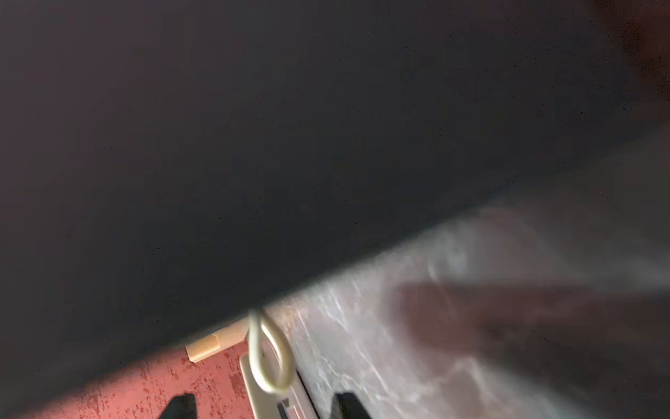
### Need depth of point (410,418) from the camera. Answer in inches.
4.7 inches

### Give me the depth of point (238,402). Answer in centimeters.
63.0 centimeters

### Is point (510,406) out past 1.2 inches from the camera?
yes

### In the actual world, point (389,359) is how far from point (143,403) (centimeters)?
64.6 centimeters

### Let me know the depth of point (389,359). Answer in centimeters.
11.9 centimeters

